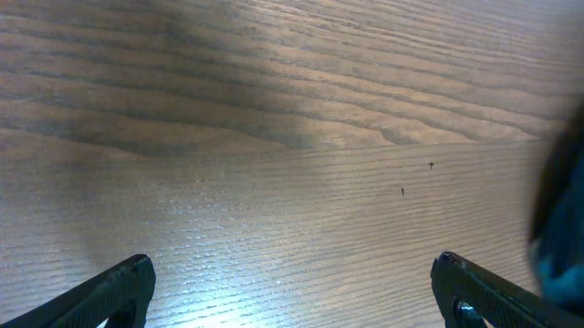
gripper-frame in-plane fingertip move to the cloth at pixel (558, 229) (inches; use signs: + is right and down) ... (10.2, 4.4)
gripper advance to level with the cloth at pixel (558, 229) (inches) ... 6.3
